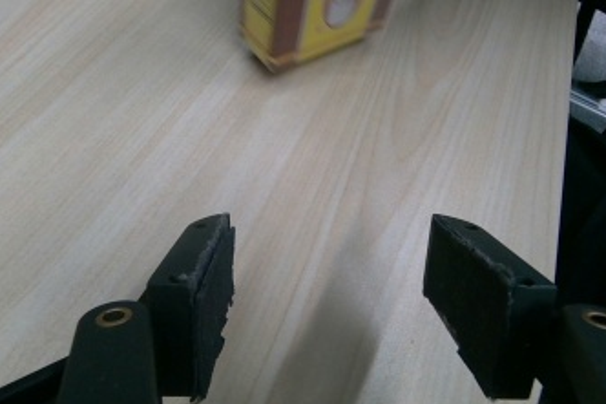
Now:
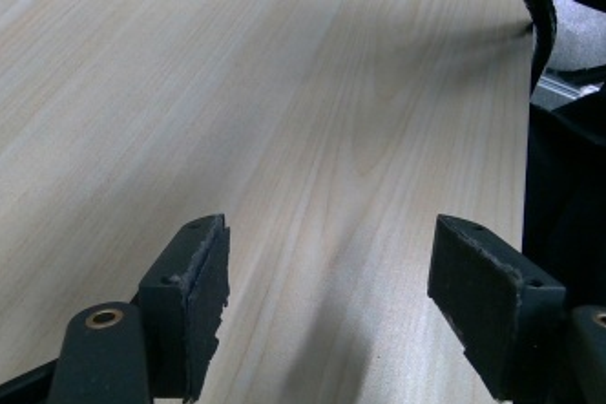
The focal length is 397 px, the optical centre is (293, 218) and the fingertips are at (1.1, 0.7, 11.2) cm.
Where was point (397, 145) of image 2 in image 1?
[436, 132]
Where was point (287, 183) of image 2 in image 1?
[325, 165]
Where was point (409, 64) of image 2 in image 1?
[451, 53]
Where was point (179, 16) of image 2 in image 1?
out of view
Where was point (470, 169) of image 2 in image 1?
[508, 161]
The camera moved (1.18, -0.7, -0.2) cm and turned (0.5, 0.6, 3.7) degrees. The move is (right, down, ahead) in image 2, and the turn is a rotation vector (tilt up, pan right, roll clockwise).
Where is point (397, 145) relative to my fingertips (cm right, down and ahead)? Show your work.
Same point in image 1: (436, 132)
Lens distortion: small
Corrected for the turn = (436, 132) rotated by (-0.5, -0.6, -3.7) degrees = (425, 127)
Shift in x = 425 − 397 = 28 px
Pixels from centre = 425 − 293 = 132 px
Depth = (focal length × move right − pixels from centre × move ahead) / shift = (397 × 1.18 − 132 × (-0.2)) / 28 = (468.46 − (-26.4)) / 28 = 494.86 / 28 = 17.7 cm
Right of the camera = (x − centre x) × depth / focal length = (397 − 293) × 17.7 / 397 = 4.6 cm
Down from the camera = (y − centre y) × depth / focal length = (145 − 218) × 17.7 / 397 = -3.3 cm
Offset = (right, down, depth) − fingertips = (4.6, -3.3, 17.7) − (1.1, 0.7, 11.2) = (3.5, -4.0, 6.5) cm
Between the fingers? no
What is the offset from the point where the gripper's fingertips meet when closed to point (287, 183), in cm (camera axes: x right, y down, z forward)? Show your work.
Same point in image 1: (325, 165)
Lens distortion: small
Corrected for the turn = (325, 165) rotated by (-0.5, -0.6, -3.7) degrees = (317, 167)
Shift in x = 317 − 287 = 30 px
Pixels from centre = 317 − 293 = 24 px
Depth = (focal length × move right − pixels from centre × move ahead) / shift = (397 × 1.18 − 24 × (-0.2)) / 30 = (468.46 − (-4.8)) / 30 = 473.26 / 30 = 15.8 cm
Right of the camera = (x − centre x) × depth / focal length = (287 − 293) × 15.8 / 397 = -0.2 cm
Down from the camera = (y − centre y) × depth / focal length = (183 − 218) × 15.8 / 397 = -1.4 cm
Offset = (right, down, depth) − fingertips = (-0.2, -1.4, 15.8) − (1.1, 0.7, 11.2) = (-1.3, -2.1, 4.6) cm
Between the fingers? no
